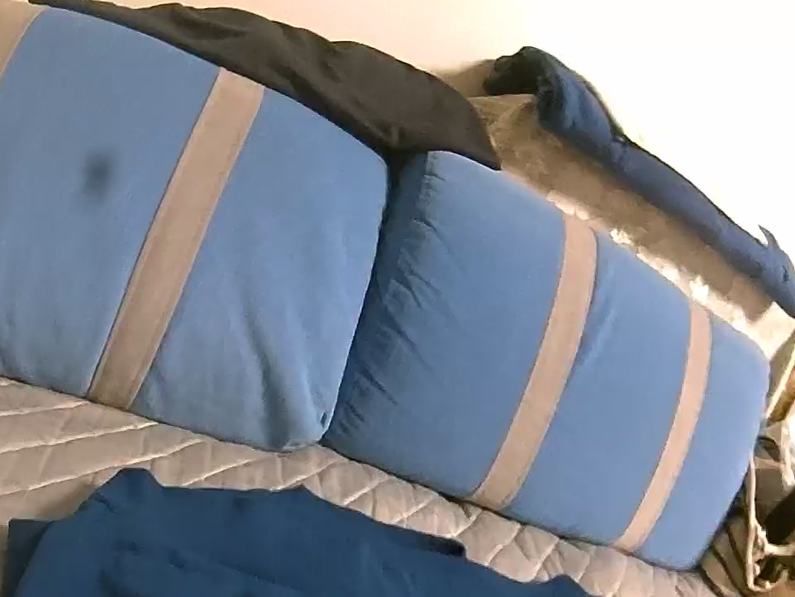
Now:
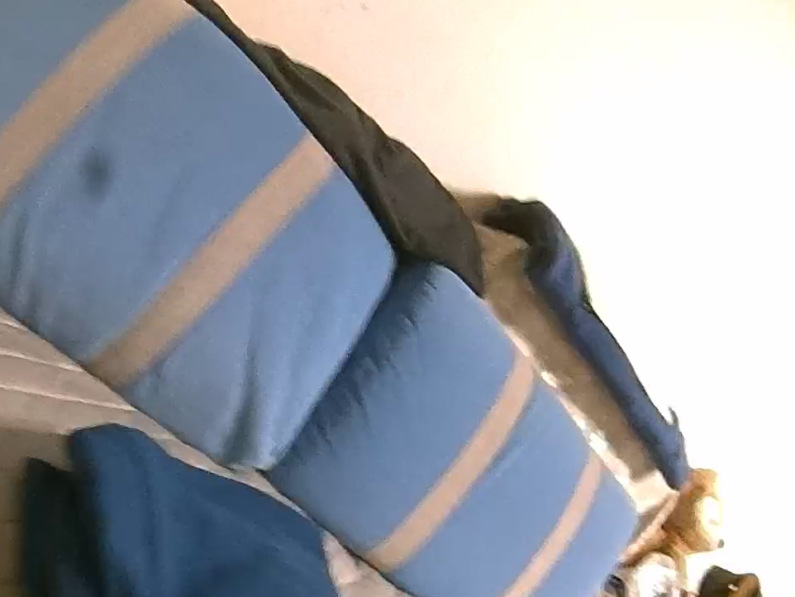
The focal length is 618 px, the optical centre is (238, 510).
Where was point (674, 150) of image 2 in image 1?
out of view
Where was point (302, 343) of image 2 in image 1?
[308, 290]
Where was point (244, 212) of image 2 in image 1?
[181, 178]
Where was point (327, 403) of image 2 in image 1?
[366, 346]
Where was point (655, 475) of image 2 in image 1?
[773, 307]
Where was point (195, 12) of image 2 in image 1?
[42, 8]
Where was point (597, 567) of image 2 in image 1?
[739, 434]
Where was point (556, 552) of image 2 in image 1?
[688, 431]
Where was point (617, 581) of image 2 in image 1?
[768, 442]
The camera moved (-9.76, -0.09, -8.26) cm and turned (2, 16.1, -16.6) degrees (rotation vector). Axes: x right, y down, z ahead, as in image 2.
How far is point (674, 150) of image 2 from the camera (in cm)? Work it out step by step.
In image 1: out of view, so can't triangulate
Estimated depth ≈ 78.6 cm
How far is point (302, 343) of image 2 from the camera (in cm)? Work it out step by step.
In image 1: (308, 290)
Lens distortion: too large to triangulate
Estimated depth ≈ 60.0 cm
